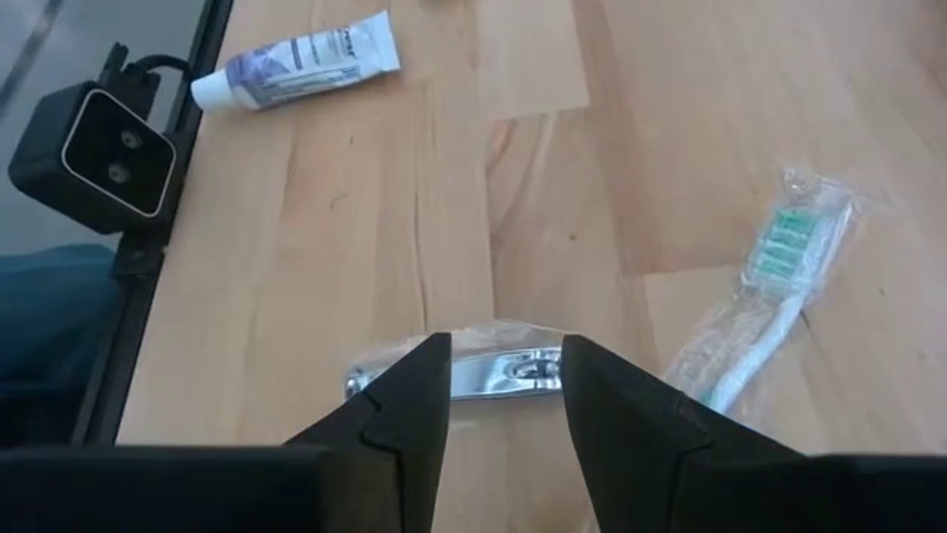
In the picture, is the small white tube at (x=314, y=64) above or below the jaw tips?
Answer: Above.
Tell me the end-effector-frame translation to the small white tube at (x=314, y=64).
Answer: 8.5cm to the left, 6.8cm up, 14.8cm forward.
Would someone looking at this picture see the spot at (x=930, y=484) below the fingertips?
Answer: Yes.
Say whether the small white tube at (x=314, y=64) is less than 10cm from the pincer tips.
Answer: No.
